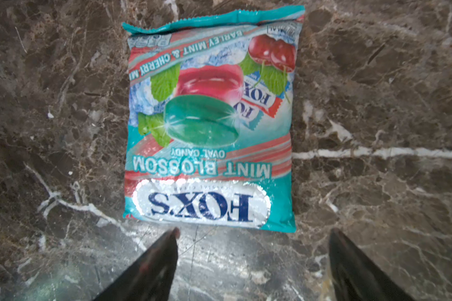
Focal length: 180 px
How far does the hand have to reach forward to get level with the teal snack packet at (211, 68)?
6.2 cm from the fingertips.
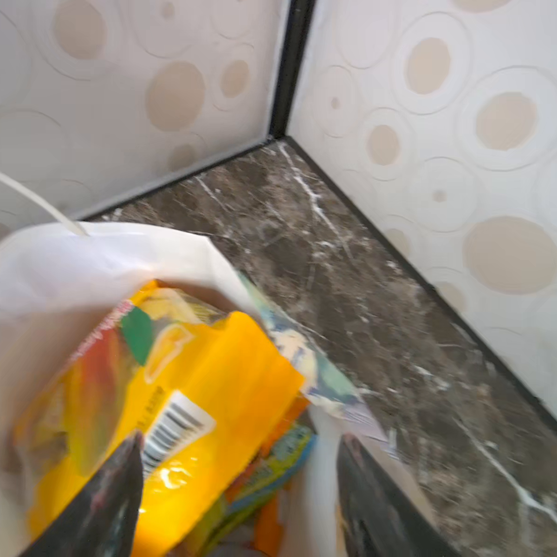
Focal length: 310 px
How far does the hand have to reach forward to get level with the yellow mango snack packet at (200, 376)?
3.9 cm from the fingertips.
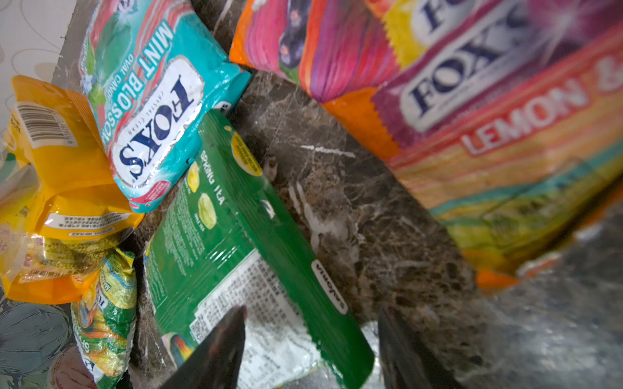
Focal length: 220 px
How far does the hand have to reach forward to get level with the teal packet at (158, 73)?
8.6 cm from the fingertips.
